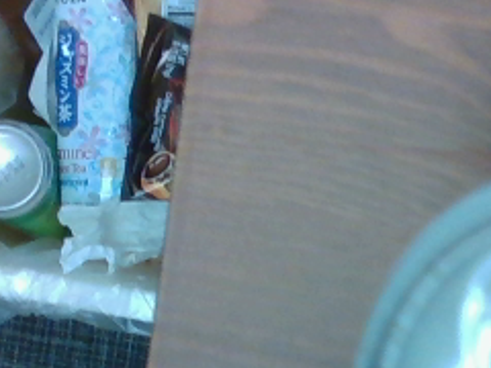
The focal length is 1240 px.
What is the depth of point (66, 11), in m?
0.733
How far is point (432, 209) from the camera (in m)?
0.279
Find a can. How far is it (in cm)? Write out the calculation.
Location: (13, 162)
Edge pixels: (16, 121), (16, 225)
Span in the image = 225 − 121 = 104 px
Physical span ≈ 6.0 cm
Depth = focal length × physical span ÷ span in the image = 1240 × 6.0 ÷ 104 = 71.5 cm
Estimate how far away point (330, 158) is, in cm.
28.1
